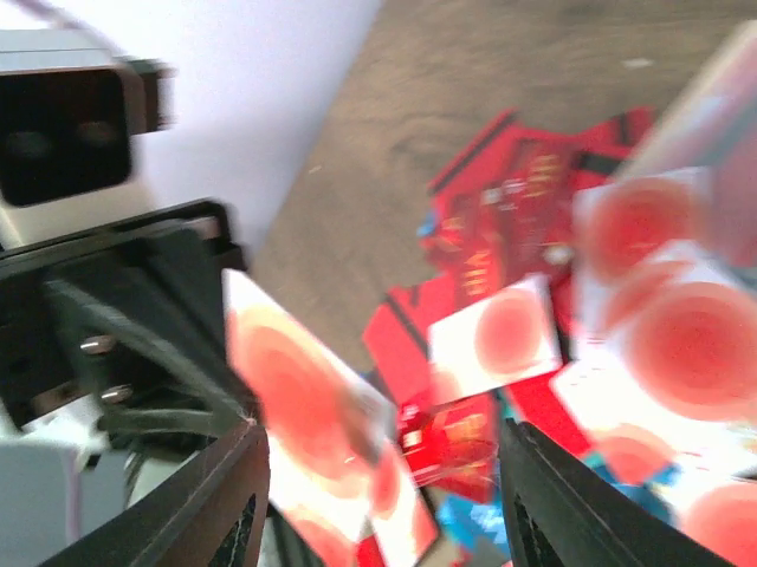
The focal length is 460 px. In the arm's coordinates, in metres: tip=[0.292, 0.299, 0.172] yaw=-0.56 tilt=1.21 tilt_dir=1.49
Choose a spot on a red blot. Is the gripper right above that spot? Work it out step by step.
Red blot: pixel (692, 343)
Spot straight below the gripper: (687, 499)
Error right in the picture ≈ 0.022 m
Error up in the picture ≈ 0.055 m
Picture right, in the arm's axes = (cos(yaw), sin(yaw)) = (cos(-0.56), sin(-0.56)) = (0.847, -0.531)
Picture up, in the arm's axes = (-sin(yaw), cos(yaw)) = (0.531, 0.847)
Move = error right × picture right + error up × picture up = 0.022 × (0.847, -0.531) + 0.055 × (0.531, 0.847) = (0.048, 0.035) m
Goal = tip + move = (0.292, 0.299) + (0.048, 0.035) = (0.340, 0.334) m
Distance to move = √(0.048² + 0.035²) = 0.059 m
Lined up (within 0.02 m)? 0.059 ≥ 0.02, so no
